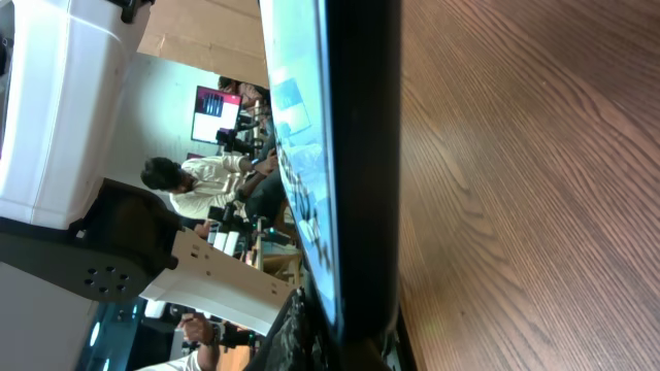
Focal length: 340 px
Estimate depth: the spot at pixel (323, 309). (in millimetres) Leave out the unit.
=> 73
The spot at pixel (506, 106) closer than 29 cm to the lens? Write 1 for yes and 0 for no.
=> 0
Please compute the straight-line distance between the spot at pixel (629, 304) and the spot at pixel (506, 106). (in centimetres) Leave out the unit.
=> 22.1
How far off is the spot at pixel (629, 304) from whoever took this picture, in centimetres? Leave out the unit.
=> 24.3
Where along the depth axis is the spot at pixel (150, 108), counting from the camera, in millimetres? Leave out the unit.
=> 3300
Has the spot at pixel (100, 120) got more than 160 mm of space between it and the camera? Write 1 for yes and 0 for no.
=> 1
